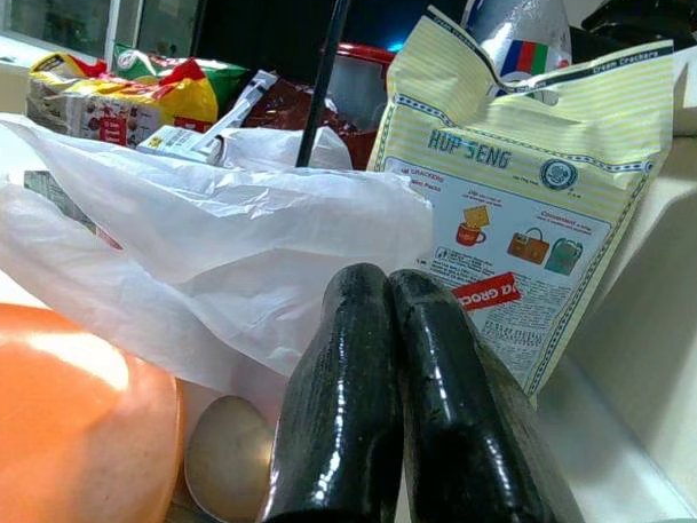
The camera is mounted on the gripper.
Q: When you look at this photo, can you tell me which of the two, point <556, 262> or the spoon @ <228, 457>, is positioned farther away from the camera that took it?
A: Point <556, 262>
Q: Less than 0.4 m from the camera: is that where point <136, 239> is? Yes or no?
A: Yes
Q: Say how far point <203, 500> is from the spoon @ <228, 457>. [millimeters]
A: 21 mm
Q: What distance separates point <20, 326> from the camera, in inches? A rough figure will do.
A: 9 in
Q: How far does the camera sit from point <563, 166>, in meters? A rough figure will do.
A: 0.24 m
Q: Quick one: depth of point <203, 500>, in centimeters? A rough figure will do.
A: 17 cm
